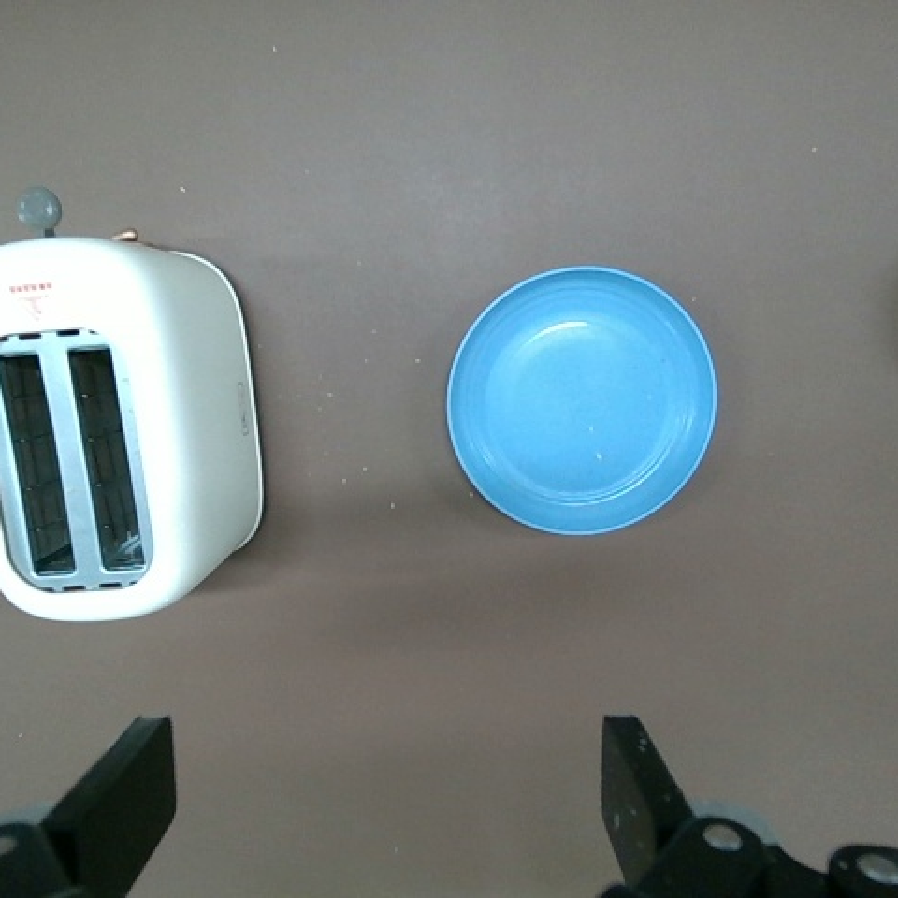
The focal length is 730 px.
fingers closest to the toaster or the plate at (582,388): toaster
